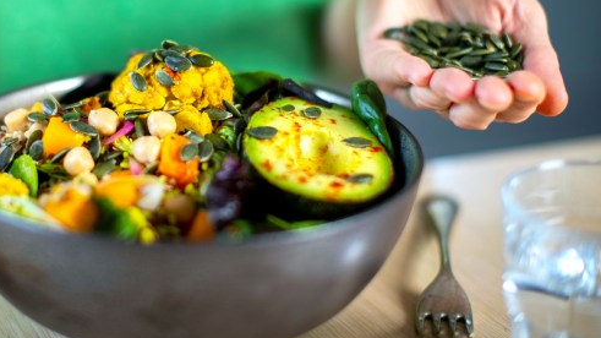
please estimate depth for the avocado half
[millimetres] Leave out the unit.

504

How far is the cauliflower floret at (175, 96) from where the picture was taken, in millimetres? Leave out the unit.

535

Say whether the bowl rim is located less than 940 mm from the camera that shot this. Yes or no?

yes

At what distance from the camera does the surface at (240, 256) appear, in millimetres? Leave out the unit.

429

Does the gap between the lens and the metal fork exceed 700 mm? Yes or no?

no

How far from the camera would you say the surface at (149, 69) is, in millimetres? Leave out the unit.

541

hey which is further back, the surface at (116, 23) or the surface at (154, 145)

surface at (116, 23)

